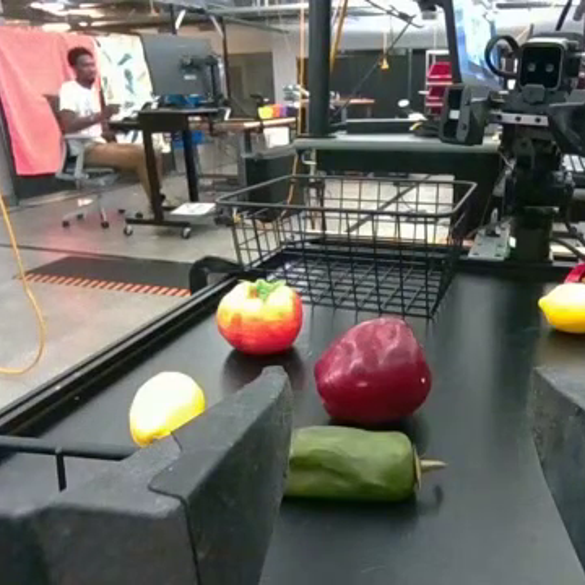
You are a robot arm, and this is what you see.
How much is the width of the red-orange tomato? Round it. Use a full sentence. The red-orange tomato measures 8 cm across.
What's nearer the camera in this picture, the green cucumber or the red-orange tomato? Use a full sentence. Weighing the green cucumber against the red-orange tomato for camera distance, the nearer is the green cucumber.
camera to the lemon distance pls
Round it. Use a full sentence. The lemon sits 35 cm from the camera.
